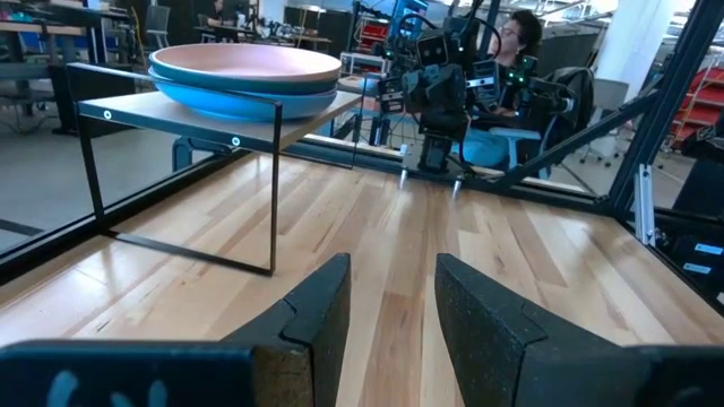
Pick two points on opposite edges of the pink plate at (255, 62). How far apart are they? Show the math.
Actual size ≈ 17.4 cm
Edges: (152, 54), (338, 69)
Size in pixels = √((338 - 152)² + (69 - 54)²) = 187 px
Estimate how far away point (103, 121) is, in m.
0.371
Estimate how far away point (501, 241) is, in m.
0.541
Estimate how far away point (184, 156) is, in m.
0.634
